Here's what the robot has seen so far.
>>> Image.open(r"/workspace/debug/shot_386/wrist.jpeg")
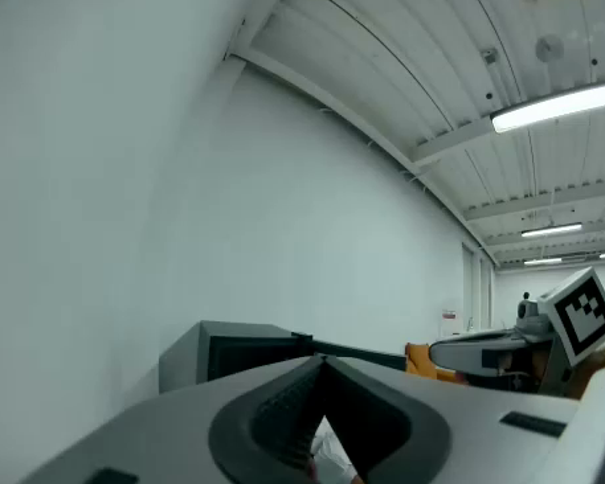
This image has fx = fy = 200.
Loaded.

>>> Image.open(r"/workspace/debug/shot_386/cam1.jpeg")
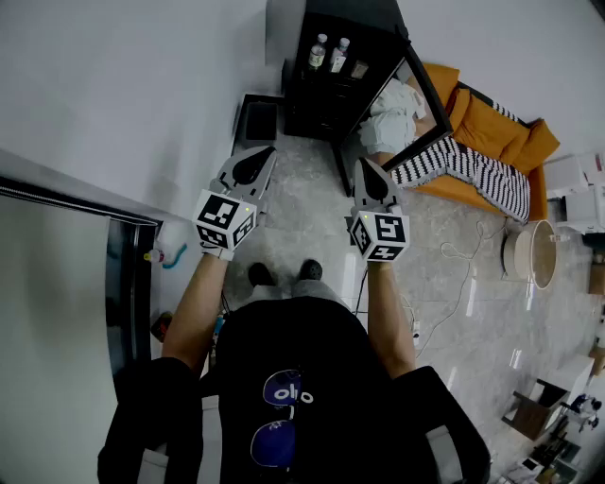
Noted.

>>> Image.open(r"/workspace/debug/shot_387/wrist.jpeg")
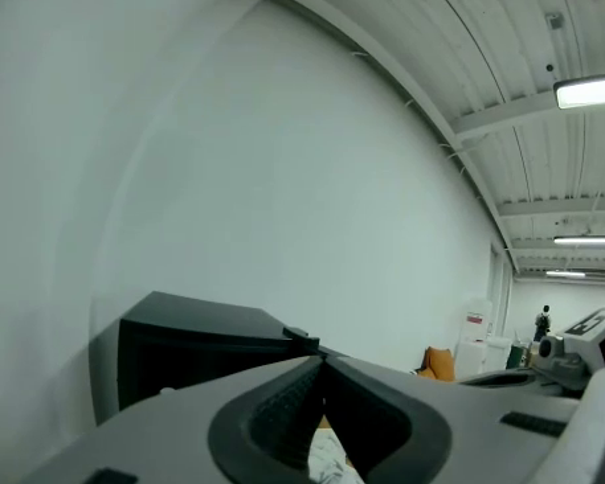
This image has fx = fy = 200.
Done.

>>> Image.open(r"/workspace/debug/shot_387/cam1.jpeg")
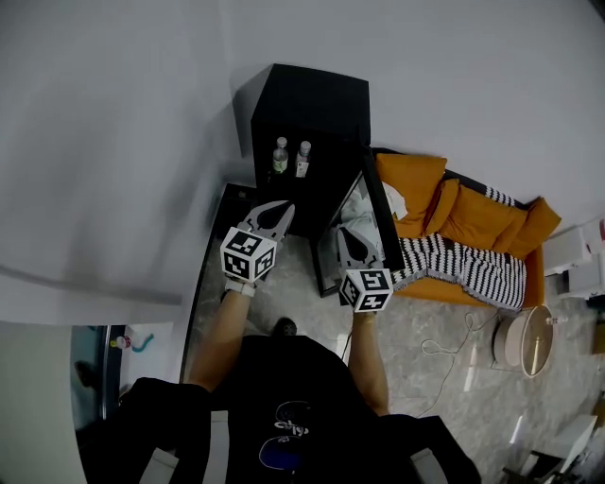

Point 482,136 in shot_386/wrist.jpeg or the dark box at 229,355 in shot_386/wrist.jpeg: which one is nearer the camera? Of point 482,136 in shot_386/wrist.jpeg and the dark box at 229,355 in shot_386/wrist.jpeg, the shallower in depth is the dark box at 229,355 in shot_386/wrist.jpeg.
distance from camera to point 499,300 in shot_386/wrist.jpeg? The camera sees point 499,300 in shot_386/wrist.jpeg at a depth of 4.51 metres.
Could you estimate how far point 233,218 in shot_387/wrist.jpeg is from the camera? Seen from the camera, point 233,218 in shot_387/wrist.jpeg lies at a depth of 0.70 metres.
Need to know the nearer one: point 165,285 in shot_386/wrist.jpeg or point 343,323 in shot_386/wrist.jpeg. Comparing point 165,285 in shot_386/wrist.jpeg with point 343,323 in shot_386/wrist.jpeg, the nearer to the camera is point 165,285 in shot_386/wrist.jpeg.
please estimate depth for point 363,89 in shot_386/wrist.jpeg The z-distance from the camera to point 363,89 in shot_386/wrist.jpeg is 1.44 metres.
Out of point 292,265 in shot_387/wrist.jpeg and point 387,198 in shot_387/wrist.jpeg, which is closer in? Measured from the camera, the closer of point 292,265 in shot_387/wrist.jpeg and point 387,198 in shot_387/wrist.jpeg is point 292,265 in shot_387/wrist.jpeg.
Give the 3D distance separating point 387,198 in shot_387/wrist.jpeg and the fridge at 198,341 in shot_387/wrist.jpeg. Point 387,198 in shot_387/wrist.jpeg and the fridge at 198,341 in shot_387/wrist.jpeg are 1.16 metres apart.
